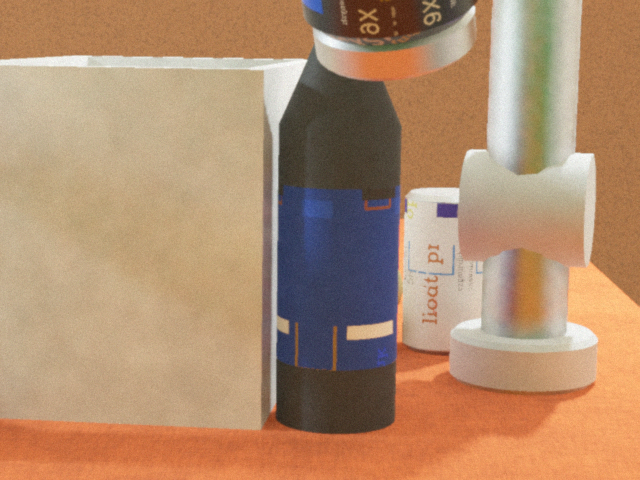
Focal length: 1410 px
need distance the spot at pixel [504, 311] to the can located at [436, 272]
Use a full sentence. -> A straight line from the spot at pixel [504, 311] to the can located at [436, 272] would be 9.9 cm long.
Depth to the spot at pixel [337, 418], please. Use a full sentence. -> The spot at pixel [337, 418] is at a depth of 85.7 cm.
What is the depth value of the can located at [436, 272]? Use a full sentence. -> Seen from the camera, the can located at [436, 272] lies at a depth of 106.0 cm.
